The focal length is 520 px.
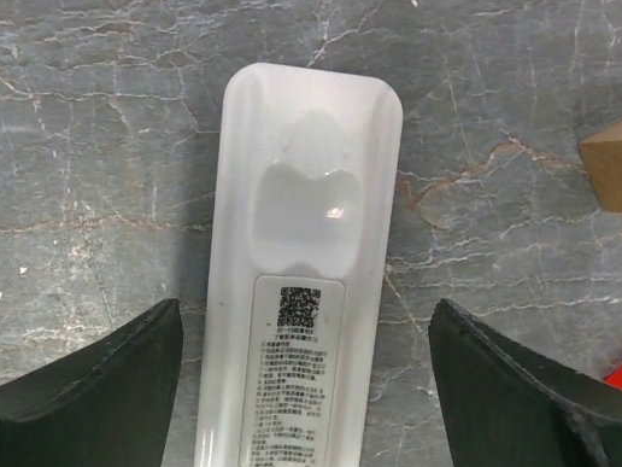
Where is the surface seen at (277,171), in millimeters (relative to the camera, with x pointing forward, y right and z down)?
(138, -9, -16)

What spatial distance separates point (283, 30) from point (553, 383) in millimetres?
116

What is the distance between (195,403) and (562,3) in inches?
6.55

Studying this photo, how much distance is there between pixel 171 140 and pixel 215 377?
6.8cm

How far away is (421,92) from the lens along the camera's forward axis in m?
0.157

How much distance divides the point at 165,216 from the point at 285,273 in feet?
0.137

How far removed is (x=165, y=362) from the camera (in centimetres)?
13.0

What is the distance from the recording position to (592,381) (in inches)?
3.49

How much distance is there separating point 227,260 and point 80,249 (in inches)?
1.81

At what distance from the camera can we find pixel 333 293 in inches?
5.46

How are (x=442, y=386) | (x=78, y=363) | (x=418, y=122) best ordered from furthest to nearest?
1. (x=418, y=122)
2. (x=442, y=386)
3. (x=78, y=363)

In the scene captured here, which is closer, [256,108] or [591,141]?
[256,108]

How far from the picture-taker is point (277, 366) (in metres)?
0.139

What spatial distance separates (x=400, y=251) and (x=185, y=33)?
0.090 m

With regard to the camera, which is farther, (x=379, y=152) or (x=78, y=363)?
(x=379, y=152)

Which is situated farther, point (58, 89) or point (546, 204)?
point (546, 204)

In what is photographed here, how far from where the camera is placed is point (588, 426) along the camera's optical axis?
0.211ft

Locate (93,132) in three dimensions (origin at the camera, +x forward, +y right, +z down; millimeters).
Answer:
(148, -62, -29)

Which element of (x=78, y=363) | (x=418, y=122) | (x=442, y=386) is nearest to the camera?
(x=78, y=363)

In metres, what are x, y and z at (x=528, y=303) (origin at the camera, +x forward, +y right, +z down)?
(0.170, 0.071, 0.023)

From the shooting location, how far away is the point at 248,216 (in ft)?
0.457

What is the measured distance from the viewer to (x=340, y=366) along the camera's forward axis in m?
0.142

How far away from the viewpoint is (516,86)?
0.160 metres
